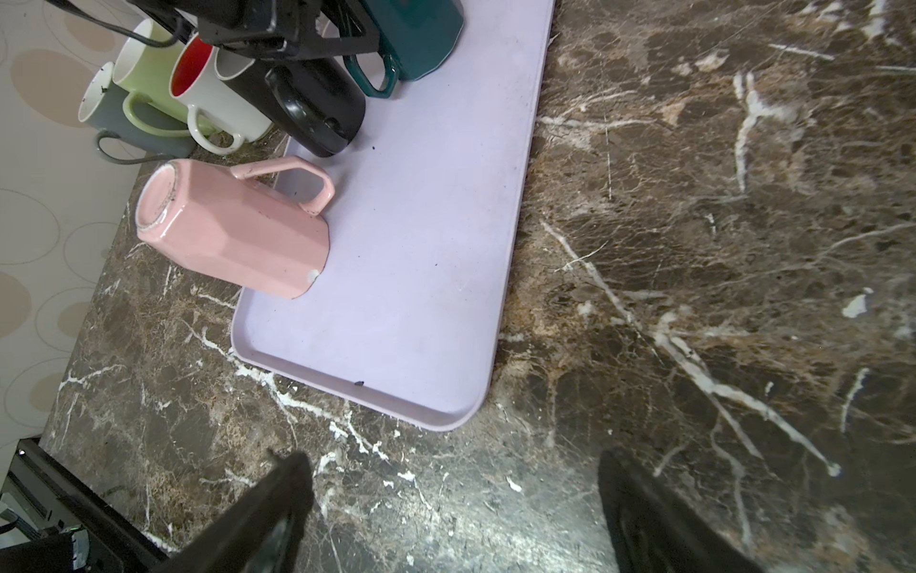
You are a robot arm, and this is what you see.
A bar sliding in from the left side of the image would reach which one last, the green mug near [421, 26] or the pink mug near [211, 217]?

the green mug

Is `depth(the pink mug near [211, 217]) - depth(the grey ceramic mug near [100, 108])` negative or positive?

negative

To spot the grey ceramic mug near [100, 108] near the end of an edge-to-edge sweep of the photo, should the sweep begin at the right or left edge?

right

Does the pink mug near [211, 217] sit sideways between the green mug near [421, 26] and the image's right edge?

no

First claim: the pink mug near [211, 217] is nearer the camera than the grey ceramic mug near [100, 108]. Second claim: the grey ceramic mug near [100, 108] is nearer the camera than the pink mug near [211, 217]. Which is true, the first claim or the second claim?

the first claim

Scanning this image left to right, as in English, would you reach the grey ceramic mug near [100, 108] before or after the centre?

before

